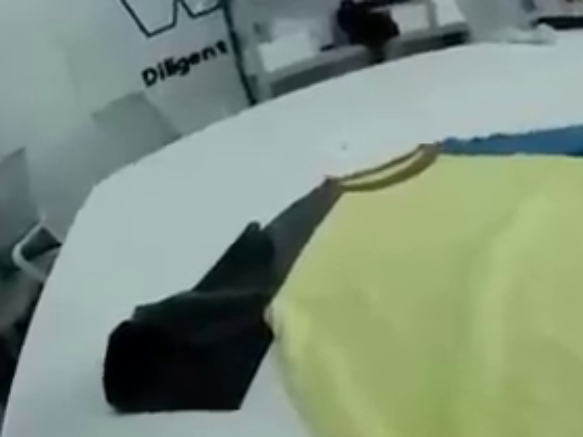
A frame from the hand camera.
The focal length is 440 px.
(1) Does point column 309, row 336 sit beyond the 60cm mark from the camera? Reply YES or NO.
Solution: NO
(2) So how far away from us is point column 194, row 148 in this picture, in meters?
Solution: Roughly 0.947m from the viewpoint.
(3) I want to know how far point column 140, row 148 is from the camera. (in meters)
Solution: Its depth is about 1.977m.
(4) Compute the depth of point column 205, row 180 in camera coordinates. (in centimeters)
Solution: That's 71.0cm.
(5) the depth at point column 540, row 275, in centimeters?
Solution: It's roughly 25.7cm from the lens.
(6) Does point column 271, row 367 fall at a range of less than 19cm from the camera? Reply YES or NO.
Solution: NO
